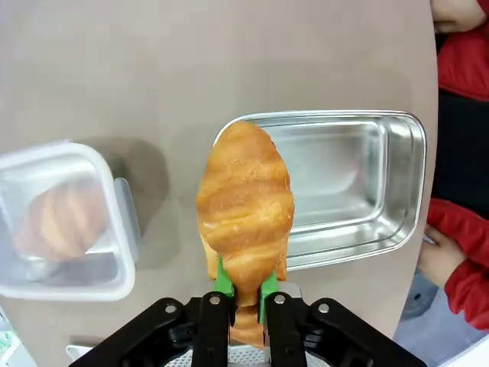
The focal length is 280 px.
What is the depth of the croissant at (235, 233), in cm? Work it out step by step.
Actual size ≈ 4.1 cm
Edges: (199, 229), (288, 239)
Size in pixels = √((288 − 199)² + (239 − 229)²) = 90 px
Distance = focal length × actual size ÷ size in pixels = 280 × 4.1 ÷ 90 = 12.8 cm
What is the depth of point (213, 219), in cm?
12.1
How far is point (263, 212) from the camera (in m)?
0.12
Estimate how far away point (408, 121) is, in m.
0.20
